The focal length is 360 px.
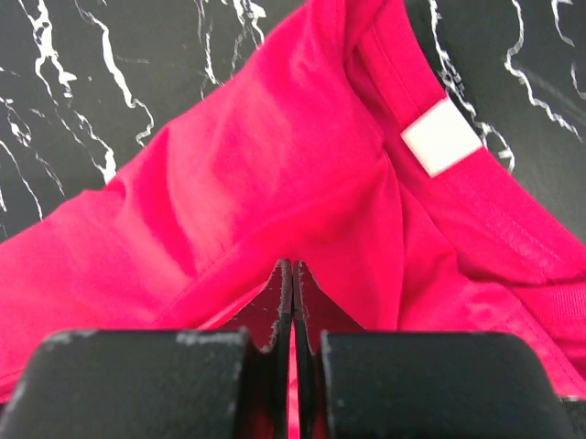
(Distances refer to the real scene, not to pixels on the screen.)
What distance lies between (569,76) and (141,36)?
23.0 centimetres

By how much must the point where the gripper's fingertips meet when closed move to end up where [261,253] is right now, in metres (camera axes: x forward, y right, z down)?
(0.045, -0.017, -0.003)

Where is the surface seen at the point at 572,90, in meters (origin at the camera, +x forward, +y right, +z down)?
(0.163, 0.127, -0.062)

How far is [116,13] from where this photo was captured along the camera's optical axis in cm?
21.7

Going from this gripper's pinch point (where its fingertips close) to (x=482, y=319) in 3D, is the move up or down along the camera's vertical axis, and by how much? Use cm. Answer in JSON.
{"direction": "down", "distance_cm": 2.4}

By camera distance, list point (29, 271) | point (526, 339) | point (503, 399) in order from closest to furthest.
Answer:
1. point (503, 399)
2. point (526, 339)
3. point (29, 271)

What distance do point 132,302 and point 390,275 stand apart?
6.22 inches

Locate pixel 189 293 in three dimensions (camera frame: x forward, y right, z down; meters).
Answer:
(0.206, -0.061, 0.040)

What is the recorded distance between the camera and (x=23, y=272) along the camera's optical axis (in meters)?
0.248

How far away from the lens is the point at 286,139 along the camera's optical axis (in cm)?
16.4

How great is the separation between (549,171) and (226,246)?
16.7cm

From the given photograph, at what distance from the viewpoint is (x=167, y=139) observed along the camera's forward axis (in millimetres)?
207

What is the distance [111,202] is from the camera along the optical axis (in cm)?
21.3

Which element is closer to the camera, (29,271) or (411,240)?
(411,240)

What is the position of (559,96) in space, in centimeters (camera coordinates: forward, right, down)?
(16.5, 12.3, -5.9)

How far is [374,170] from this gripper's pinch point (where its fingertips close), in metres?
0.061

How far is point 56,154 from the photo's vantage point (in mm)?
242

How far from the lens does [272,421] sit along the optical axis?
65mm

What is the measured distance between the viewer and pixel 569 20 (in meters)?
0.160

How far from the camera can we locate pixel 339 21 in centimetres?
15.7

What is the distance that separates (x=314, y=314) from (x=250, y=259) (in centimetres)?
10.9

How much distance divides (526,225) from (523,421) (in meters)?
0.169

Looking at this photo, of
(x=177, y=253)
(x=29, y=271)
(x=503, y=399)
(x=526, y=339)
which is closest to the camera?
(x=503, y=399)

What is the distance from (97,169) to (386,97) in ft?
0.617

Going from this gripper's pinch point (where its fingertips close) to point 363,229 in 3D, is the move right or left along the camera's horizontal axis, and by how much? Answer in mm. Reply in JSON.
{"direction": "right", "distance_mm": 35}

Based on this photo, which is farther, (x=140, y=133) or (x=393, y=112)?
(x=140, y=133)

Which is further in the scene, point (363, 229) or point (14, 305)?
point (14, 305)
